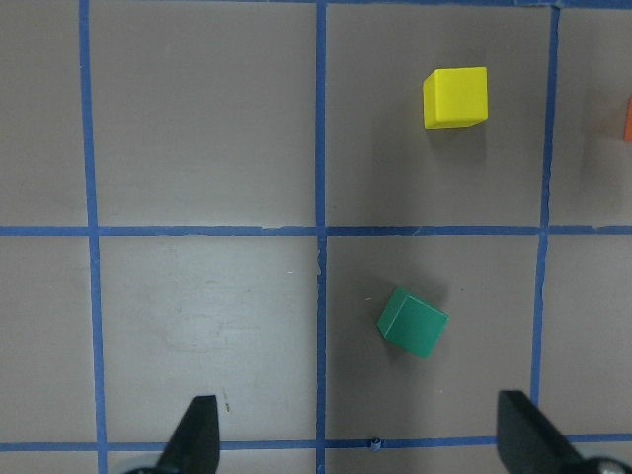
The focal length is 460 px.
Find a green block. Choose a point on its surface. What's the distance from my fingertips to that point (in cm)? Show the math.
Where the fingertips would meet: at (354, 403), depth ≈ 16.0 cm
Green block: at (409, 323), depth ≈ 45.0 cm
Forward = object depth - fingertip depth = 45.0 - 16.0 = 29.0 cm
Right of the fingertips ≈ 7.7 cm
Down from the fingertips ≈ 2.6 cm
Total distance = √(forward² + right² + down²) = √(29.0² + 7.7² + 2.6²) = 30.1 cm
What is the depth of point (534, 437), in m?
0.12
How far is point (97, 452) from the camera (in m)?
0.50
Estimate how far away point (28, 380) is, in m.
0.49
